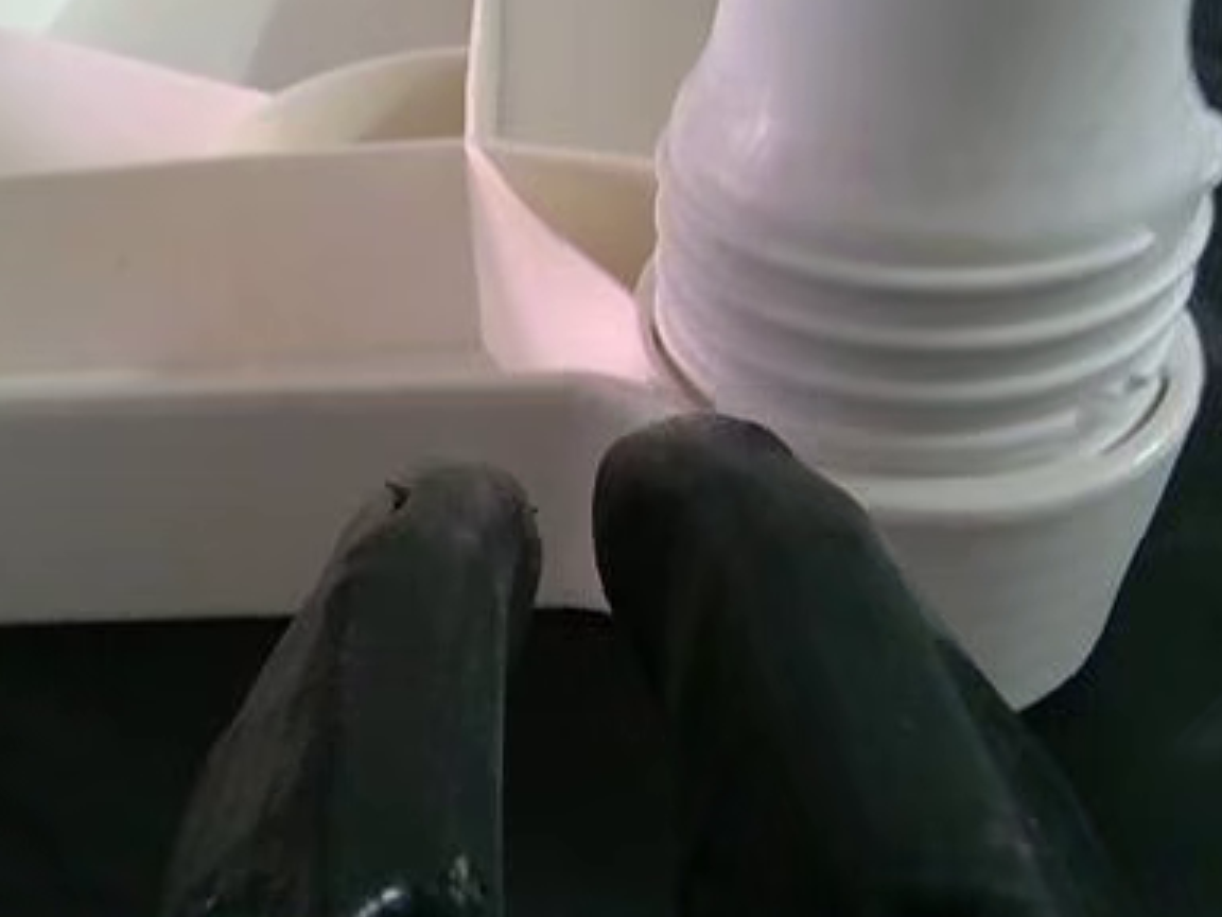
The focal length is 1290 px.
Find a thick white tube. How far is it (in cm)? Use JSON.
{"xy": [946, 154], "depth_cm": 8.7}
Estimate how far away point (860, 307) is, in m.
0.091
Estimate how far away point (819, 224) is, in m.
0.091
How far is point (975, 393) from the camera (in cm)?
9.2
